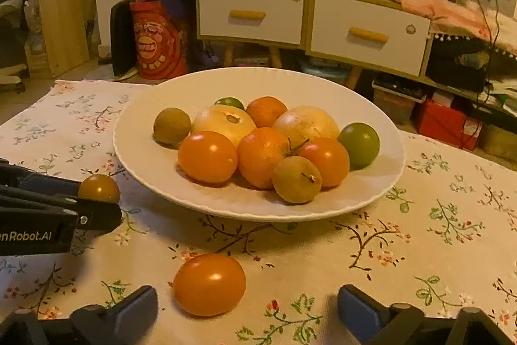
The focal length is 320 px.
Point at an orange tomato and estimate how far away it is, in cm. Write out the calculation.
Location: (210, 285)
Opposite edges: (172, 292), (245, 278)
Apparent size = sqrt((245 - 172)^2 + (292 - 278)^2) = 74 px
Real size ≈ 3.6 cm
Distance = focal length * real size / apparent size = 320 * 3.6 / 74 = 15.6 cm
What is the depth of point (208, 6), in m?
0.92
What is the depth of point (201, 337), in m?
0.15
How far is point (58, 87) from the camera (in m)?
0.37
